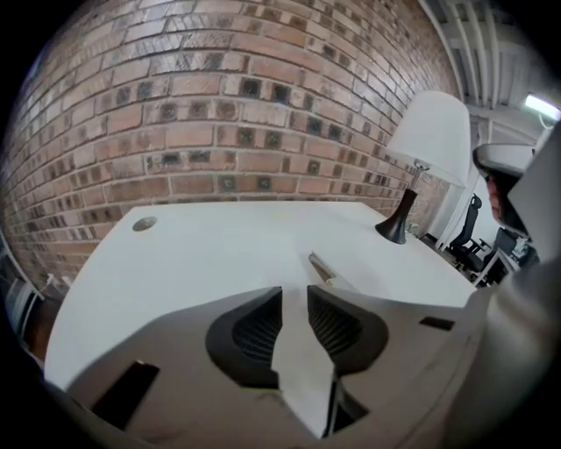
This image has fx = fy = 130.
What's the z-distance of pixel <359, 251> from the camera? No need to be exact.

24cm

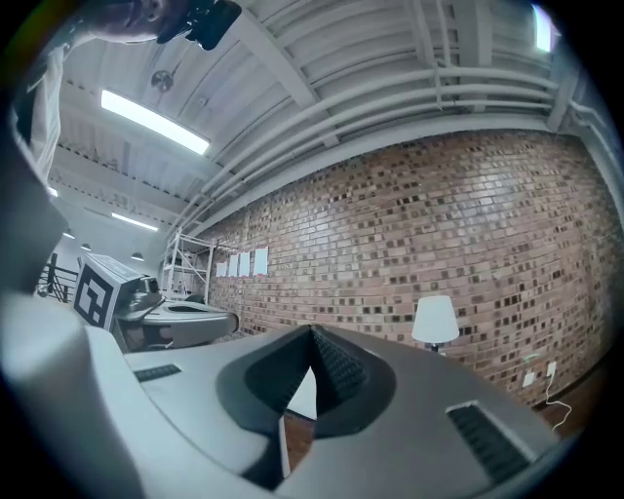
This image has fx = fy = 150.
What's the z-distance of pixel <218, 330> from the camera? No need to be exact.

13cm

